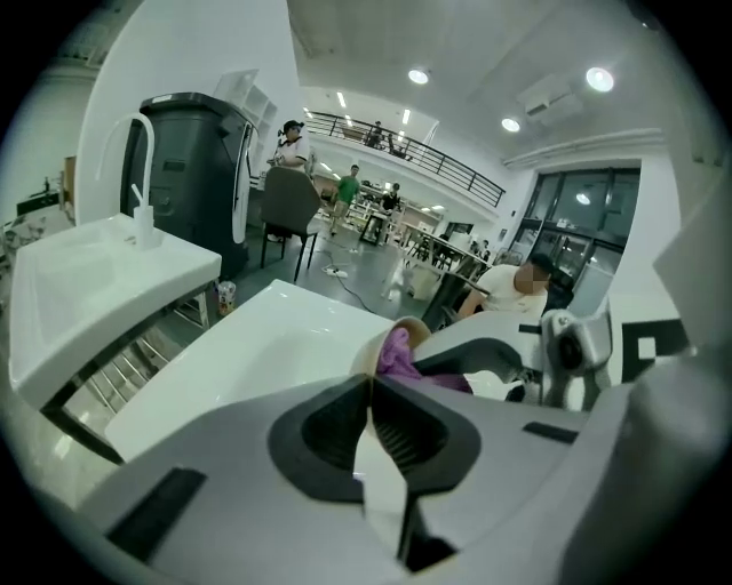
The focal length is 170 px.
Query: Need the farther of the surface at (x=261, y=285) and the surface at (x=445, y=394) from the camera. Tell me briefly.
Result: The surface at (x=261, y=285) is further away.
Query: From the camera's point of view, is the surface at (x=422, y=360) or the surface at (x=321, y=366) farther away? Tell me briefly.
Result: The surface at (x=321, y=366) is the farther one.
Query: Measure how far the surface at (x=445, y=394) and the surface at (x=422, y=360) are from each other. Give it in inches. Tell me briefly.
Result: Roughly 1.8 inches.
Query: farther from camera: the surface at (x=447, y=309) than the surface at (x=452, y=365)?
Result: yes
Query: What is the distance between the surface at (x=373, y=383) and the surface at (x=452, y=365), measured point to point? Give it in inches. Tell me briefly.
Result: ~2.2 inches
